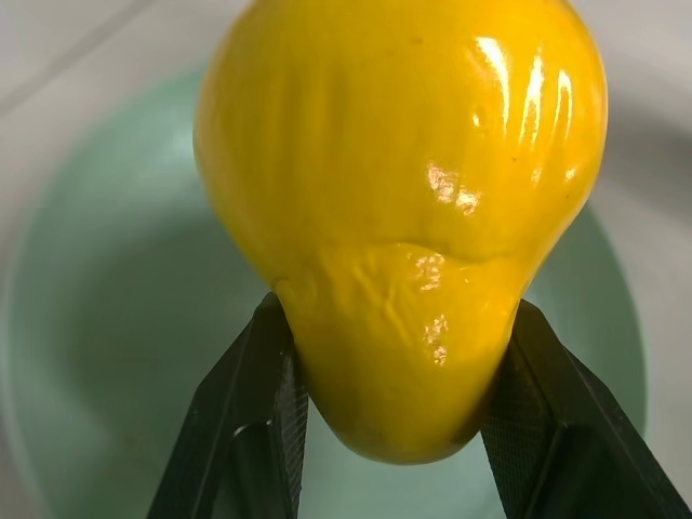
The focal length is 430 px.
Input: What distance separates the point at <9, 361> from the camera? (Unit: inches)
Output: I'd say 4.3 inches.
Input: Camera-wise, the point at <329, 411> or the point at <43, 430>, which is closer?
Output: The point at <329, 411> is closer to the camera.
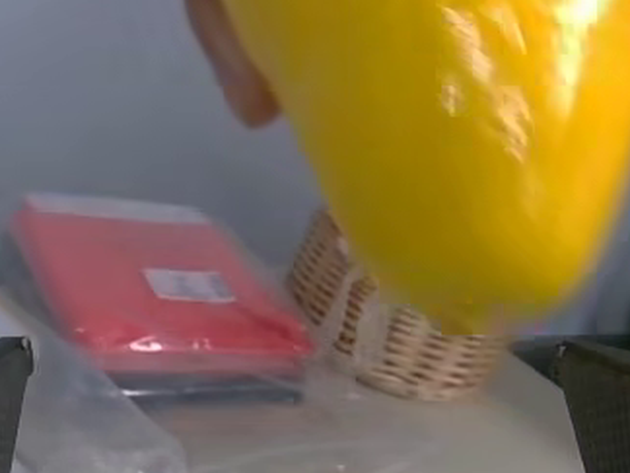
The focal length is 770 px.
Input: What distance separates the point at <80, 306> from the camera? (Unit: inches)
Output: I'd say 17.9 inches.
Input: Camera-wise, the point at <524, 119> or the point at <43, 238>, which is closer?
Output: The point at <524, 119> is closer to the camera.
